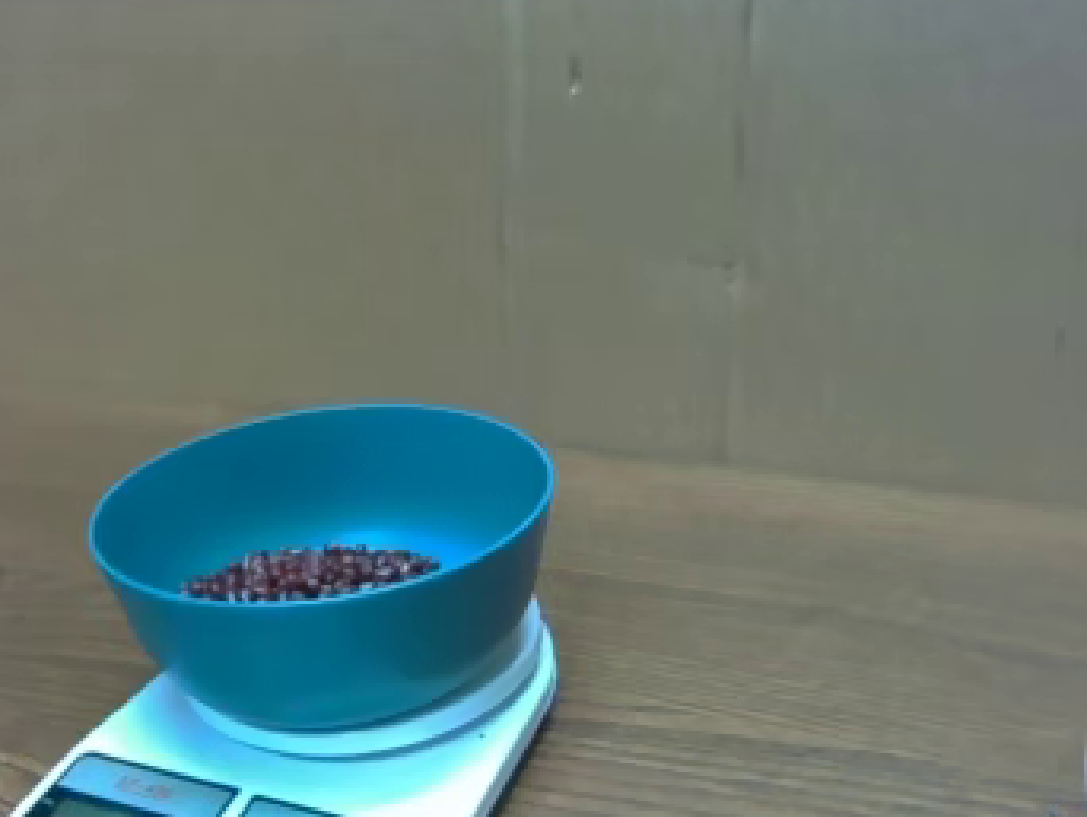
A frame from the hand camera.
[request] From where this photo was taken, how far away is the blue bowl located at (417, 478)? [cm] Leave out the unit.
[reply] 45.3
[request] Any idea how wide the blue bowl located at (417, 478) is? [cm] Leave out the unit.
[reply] 13.6
